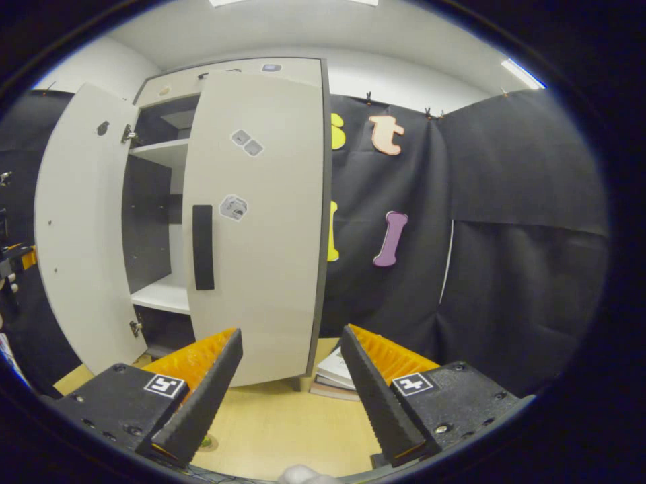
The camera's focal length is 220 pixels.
camera range gap the point at (x=359, y=144) over the point at (x=132, y=132): 650 mm.
measured depth of the point at (x=376, y=157): 969 mm.
lens-to-point at (x=387, y=165) distance: 981 mm.
direct distance the point at (x=298, y=336)–the point at (x=387, y=165): 939 mm.
the point at (x=298, y=336) distance to camera: 446 mm.
the point at (x=357, y=187) depth estimate: 977 mm.
the point at (x=410, y=185) range from camera: 1000 mm.
